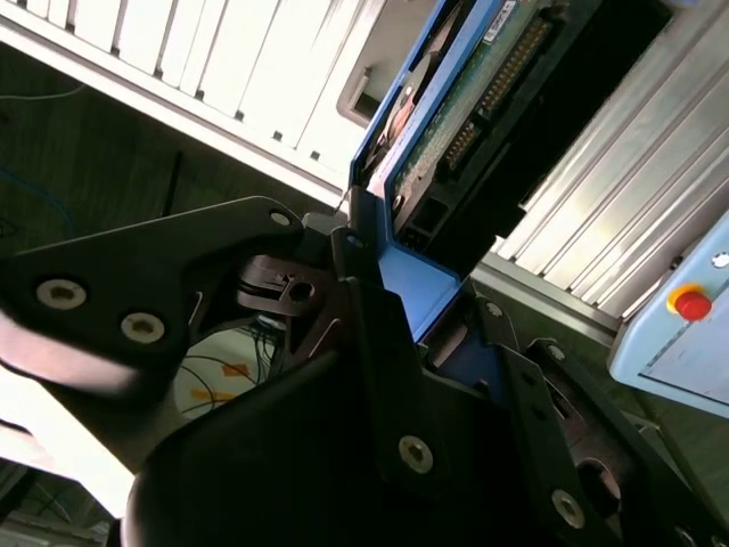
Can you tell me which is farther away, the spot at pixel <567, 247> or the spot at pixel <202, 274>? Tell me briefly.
The spot at pixel <567, 247> sits farther back.

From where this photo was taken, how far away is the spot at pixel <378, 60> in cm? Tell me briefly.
It's 38.8 cm away.

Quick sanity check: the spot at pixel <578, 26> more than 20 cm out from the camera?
No

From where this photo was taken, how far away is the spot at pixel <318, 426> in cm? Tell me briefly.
It's 6.9 cm away.

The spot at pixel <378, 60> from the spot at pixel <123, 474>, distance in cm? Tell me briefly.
Somewhere around 39.1 cm.

